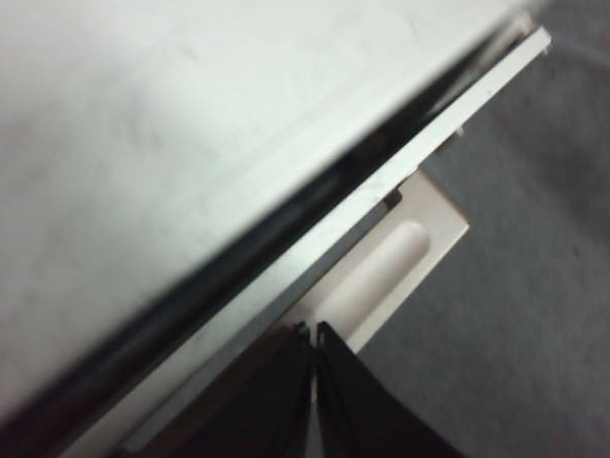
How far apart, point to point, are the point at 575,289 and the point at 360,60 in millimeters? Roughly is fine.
320 millimetres
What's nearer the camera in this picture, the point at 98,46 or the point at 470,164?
the point at 98,46
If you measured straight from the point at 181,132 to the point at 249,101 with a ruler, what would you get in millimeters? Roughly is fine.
21 millimetres
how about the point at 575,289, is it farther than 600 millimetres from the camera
no
